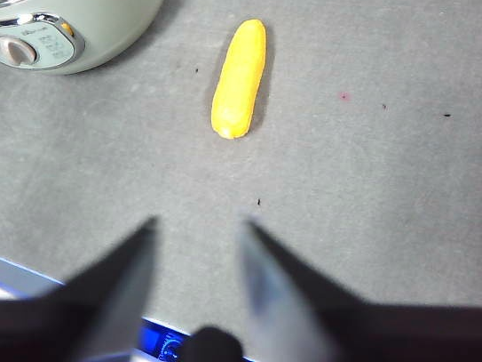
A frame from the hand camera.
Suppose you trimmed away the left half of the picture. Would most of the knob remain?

no

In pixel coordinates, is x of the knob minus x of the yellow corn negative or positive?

negative

